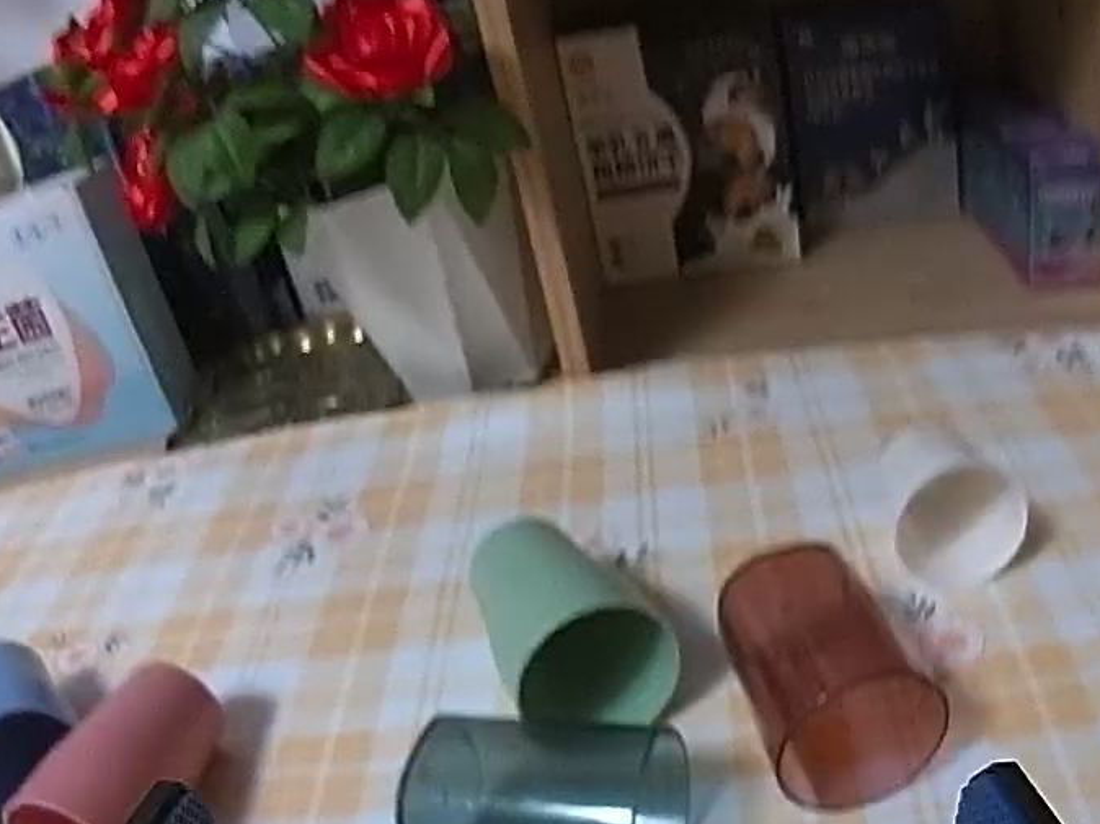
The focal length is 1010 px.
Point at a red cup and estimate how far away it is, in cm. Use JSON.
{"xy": [852, 723], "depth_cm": 34.6}
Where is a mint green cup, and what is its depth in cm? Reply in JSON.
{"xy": [544, 612], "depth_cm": 39.1}
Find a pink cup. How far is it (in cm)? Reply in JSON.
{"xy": [154, 730], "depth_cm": 40.4}
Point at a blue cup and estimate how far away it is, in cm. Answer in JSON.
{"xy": [8, 700], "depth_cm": 41.0}
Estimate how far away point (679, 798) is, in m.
0.367
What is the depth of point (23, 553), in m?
0.650
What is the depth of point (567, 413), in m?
0.645
